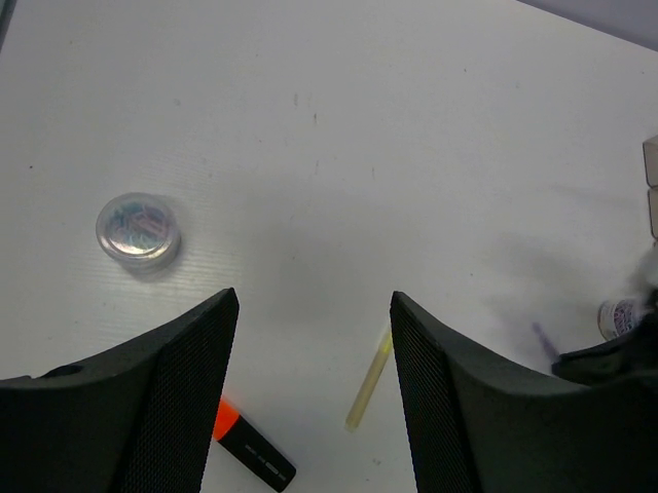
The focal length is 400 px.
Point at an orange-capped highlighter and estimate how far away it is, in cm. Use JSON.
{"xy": [252, 452], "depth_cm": 34.1}
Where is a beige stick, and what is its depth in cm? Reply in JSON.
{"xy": [370, 390], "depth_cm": 39.4}
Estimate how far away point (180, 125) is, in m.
0.396
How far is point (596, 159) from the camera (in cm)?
55.7
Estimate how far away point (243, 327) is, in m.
0.373
